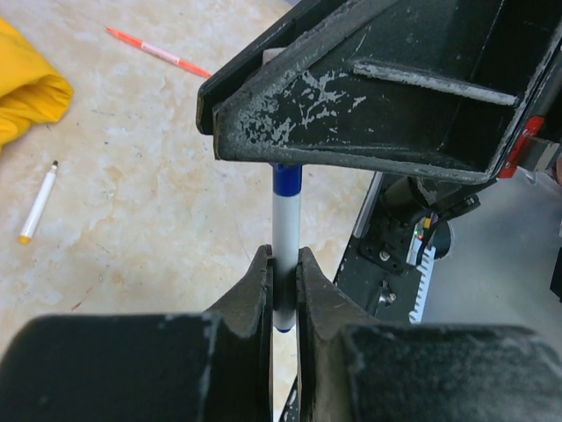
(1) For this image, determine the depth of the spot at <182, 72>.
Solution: Somewhere near 44.7 cm.
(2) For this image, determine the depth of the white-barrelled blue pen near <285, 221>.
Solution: Somewhere near 11.2 cm.
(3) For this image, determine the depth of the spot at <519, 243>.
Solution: Somewhere near 57.6 cm.
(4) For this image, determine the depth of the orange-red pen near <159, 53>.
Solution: Somewhere near 43.6 cm.
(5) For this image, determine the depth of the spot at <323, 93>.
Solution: Somewhere near 8.1 cm.
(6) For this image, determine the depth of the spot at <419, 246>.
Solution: Somewhere near 48.6 cm.
